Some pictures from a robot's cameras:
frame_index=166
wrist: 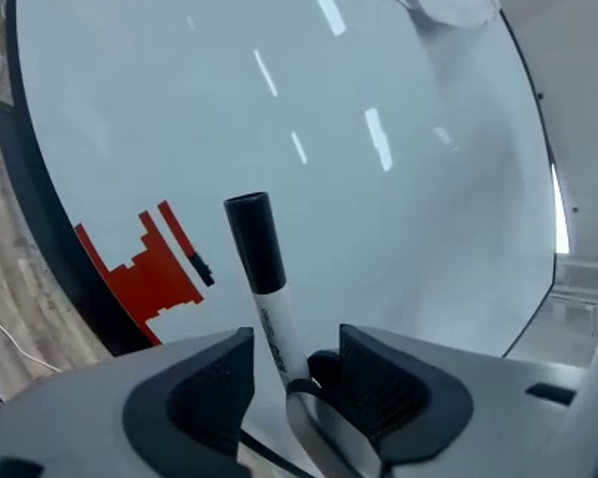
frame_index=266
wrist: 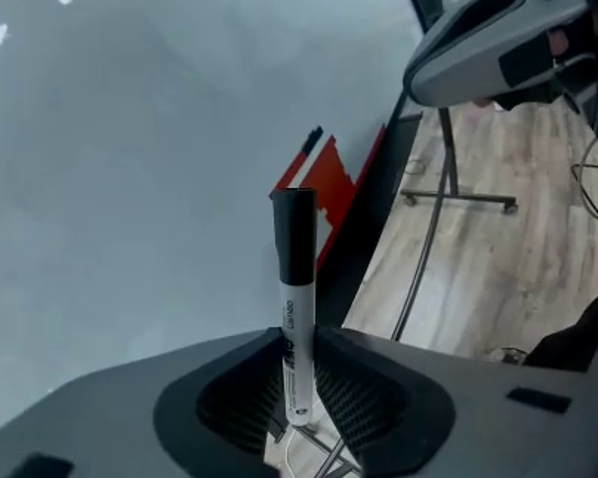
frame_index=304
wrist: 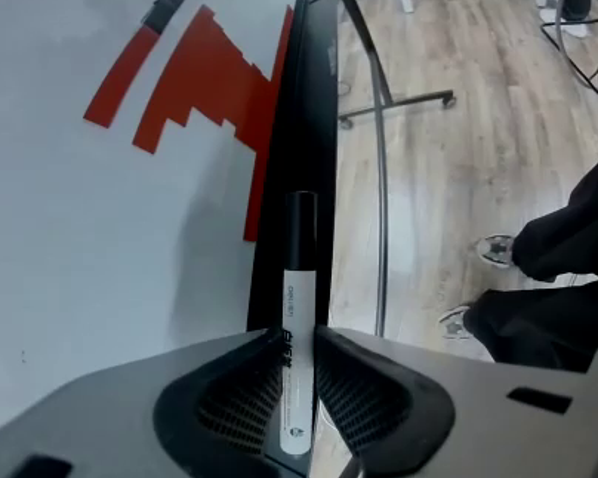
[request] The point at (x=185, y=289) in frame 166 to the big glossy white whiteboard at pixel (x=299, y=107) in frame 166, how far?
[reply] 219 mm
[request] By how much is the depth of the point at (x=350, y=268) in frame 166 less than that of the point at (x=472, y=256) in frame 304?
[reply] 480 mm
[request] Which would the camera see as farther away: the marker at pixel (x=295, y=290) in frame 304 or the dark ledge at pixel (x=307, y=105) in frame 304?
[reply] the dark ledge
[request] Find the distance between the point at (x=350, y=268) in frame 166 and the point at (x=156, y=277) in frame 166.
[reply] 208 mm
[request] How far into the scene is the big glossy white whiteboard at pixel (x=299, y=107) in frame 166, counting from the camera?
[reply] 204 mm
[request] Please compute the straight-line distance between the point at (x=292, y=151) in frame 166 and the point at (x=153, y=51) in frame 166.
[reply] 179 mm
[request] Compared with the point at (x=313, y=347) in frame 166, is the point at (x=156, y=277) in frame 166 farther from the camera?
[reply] no
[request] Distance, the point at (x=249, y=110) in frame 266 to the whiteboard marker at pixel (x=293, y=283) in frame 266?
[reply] 129 mm
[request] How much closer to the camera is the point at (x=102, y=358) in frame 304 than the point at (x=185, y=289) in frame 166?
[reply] 148 mm
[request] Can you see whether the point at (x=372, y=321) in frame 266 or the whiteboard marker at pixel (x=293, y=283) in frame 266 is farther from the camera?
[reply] the point at (x=372, y=321) in frame 266
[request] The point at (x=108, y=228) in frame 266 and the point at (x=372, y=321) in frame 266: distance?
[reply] 1070 mm
